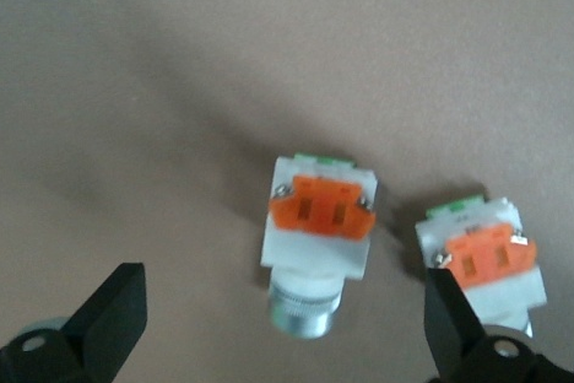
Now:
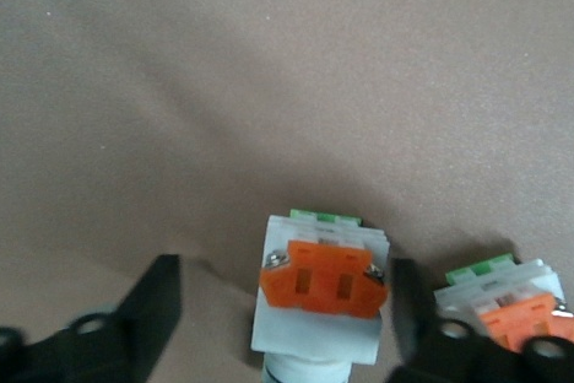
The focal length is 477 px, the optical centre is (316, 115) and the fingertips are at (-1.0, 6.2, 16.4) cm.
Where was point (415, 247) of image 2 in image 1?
[400, 187]
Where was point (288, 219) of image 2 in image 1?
[293, 160]
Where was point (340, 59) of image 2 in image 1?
[339, 25]
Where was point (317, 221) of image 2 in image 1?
[317, 163]
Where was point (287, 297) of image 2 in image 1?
[292, 221]
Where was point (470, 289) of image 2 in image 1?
[445, 222]
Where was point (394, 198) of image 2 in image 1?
[383, 145]
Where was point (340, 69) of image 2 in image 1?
[339, 33]
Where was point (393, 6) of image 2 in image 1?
out of view
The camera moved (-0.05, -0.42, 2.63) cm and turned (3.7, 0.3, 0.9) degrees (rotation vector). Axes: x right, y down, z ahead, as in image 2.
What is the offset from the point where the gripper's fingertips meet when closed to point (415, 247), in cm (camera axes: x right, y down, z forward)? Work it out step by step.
In image 1: (400, 187)
Lens distortion: small
With the camera's turn undone = (400, 187) rotated by (-3.7, -0.3, -0.9) degrees = (400, 217)
Shift in y = 217 - 247 = -30 px
Pixels from centre = 217 - 115 = 102 px
Depth = (focal length · move down - pixels from centre · move ahead) / shift = (477 · (-0.42) - 102 · 2.63) / (-30) = (-200.34 - 268.26) / (-30) = -468.6 / (-30) = 15.6 cm
Right of the camera = (x - centre x) · depth / focal length = (415 - 316) · 15.6 / 477 = 3.2 cm
Down from the camera = (y - centre y) · depth / focal length = (247 - 115) · 15.6 / 477 = 4.3 cm
From the fingertips = (right, down, depth) - fingertips = (3.2, 4.3, 15.6) - (-1.0, 6.2, 16.4) = (4.2, -1.9, -0.8) cm
Between the fingers? no
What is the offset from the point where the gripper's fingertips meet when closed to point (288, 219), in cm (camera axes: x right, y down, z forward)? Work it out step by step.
In image 1: (293, 160)
Lens distortion: small
With the camera's turn undone = (293, 160) rotated by (-3.7, -0.3, -0.9) degrees = (291, 192)
Shift in y = 192 - 219 = -27 px
Pixels from centre = 192 - 115 = 77 px
Depth = (focal length · move down - pixels from centre · move ahead) / shift = (477 · (-0.42) - 77 · 2.63) / (-27) = (-200.34 - 202.51) / (-27) = -402.85 / (-27) = 14.9 cm
Right of the camera = (x - centre x) · depth / focal length = (288 - 316) · 14.9 / 477 = -0.9 cm
Down from the camera = (y - centre y) · depth / focal length = (219 - 115) · 14.9 / 477 = 3.2 cm
From the fingertips = (right, down, depth) - fingertips = (-0.9, 3.2, 14.9) - (-1.0, 6.2, 16.4) = (0.1, -3.0, -1.5) cm
Between the fingers? no
